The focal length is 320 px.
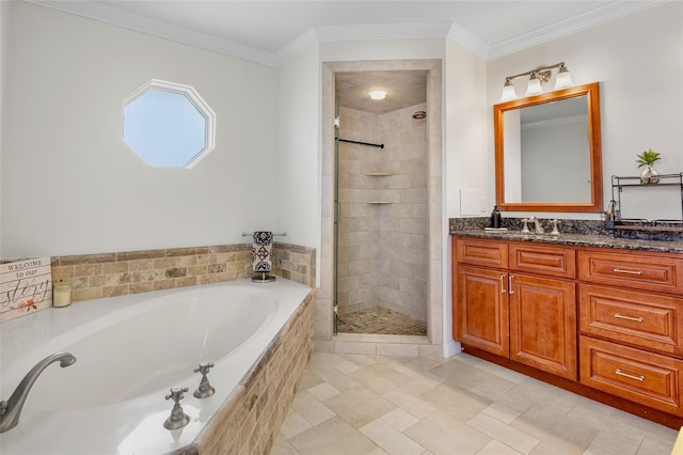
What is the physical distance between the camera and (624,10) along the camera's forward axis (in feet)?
7.04

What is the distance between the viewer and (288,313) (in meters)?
1.92

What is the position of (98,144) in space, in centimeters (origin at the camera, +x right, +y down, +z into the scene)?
(-166, -56, 221)

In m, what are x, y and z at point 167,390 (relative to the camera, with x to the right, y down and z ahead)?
(-0.55, 0.52, 1.03)

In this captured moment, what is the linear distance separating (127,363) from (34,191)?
48.9 inches

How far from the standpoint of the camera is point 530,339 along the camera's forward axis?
211 centimetres

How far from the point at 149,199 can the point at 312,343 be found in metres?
1.62

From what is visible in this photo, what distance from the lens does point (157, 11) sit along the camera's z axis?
7.48 ft

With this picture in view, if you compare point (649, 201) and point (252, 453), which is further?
point (649, 201)

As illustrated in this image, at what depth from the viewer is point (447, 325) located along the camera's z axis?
251cm

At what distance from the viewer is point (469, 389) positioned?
2.03 m

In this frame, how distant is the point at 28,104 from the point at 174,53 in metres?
1.00

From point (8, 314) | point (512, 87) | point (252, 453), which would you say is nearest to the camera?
point (252, 453)

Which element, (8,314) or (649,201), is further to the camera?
(649,201)

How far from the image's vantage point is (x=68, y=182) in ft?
6.95

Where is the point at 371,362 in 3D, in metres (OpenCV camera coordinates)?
(0.22, 0.99, 2.38)

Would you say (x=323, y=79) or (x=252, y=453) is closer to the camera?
(x=252, y=453)

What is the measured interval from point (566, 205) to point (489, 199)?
0.56m

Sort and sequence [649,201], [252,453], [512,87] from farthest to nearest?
[512,87]
[649,201]
[252,453]

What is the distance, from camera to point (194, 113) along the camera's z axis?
8.79 feet

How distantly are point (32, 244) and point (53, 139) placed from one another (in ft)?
2.21

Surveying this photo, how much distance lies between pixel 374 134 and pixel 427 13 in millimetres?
1486

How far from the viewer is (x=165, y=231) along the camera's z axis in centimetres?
247
